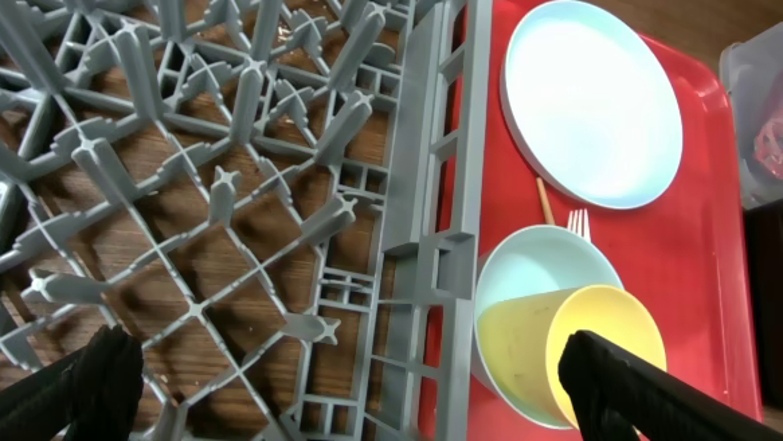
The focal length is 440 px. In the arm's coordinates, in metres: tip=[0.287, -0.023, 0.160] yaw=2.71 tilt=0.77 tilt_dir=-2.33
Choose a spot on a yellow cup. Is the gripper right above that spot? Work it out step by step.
Yellow cup: at (527, 344)
Going straight down, the gripper lands at: (263, 331)
Gap right in the picture ≈ 0.123 m
Gap up in the picture ≈ -0.005 m
Picture right, in the arm's axes = (cos(yaw), sin(yaw)) = (cos(2.71), sin(2.71)) = (-0.908, 0.418)
Picture up, in the arm's axes = (-sin(yaw), cos(yaw)) = (-0.418, -0.908)
Move = gap right × picture right + gap up × picture up = 0.123 × (-0.908, 0.418) + (-0.005) × (-0.418, -0.908) = (-0.110, 0.056) m
Goal = tip + move = (0.287, -0.023) + (-0.110, 0.056) = (0.177, 0.033) m
Length of the move = √((-0.110)² + 0.056²) = 0.123 m
Lined up (within 0.02 m)? 0.123 ≥ 0.02, so no
